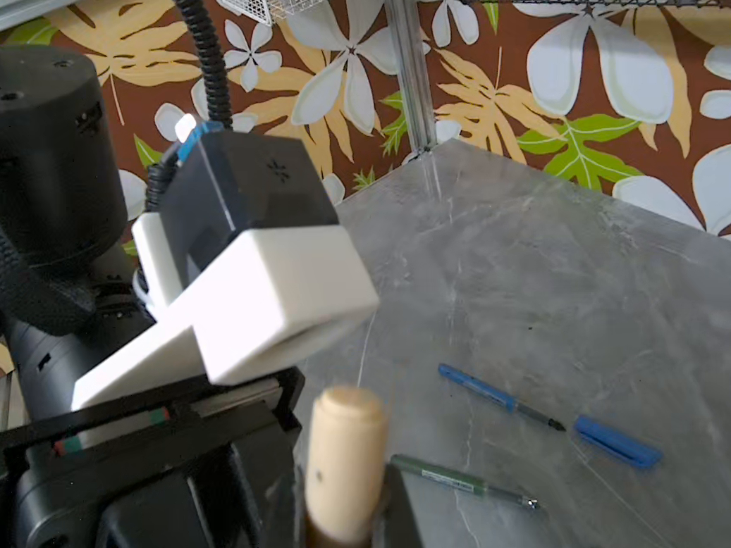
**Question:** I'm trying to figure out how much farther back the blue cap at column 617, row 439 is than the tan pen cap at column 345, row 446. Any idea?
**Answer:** The depth of the blue cap at column 617, row 439 exceeds that of the tan pen cap at column 345, row 446 by 335 millimeters.

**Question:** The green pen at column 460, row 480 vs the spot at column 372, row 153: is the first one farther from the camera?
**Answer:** no

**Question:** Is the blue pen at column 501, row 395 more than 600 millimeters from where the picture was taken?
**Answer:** no

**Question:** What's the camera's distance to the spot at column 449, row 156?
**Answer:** The camera depth at the spot at column 449, row 156 is 807 millimeters.

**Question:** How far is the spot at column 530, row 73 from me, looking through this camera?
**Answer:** The z-distance from the camera to the spot at column 530, row 73 is 642 millimeters.

